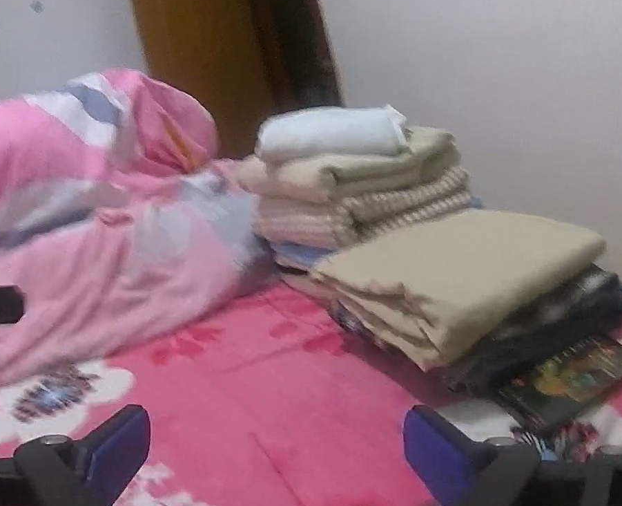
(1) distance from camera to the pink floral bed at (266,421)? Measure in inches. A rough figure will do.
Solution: Somewhere near 19 inches.
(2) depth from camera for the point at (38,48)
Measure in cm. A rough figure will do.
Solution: I'd estimate 237 centimetres.
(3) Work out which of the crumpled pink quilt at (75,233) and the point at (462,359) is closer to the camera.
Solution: It looks like the point at (462,359) is nearer.
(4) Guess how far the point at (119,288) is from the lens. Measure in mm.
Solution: The point at (119,288) sits about 776 millimetres away.
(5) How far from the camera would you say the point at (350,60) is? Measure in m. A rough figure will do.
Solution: Its depth is about 2.11 metres.
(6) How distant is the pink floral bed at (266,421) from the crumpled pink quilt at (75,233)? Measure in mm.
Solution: Around 529 millimetres.
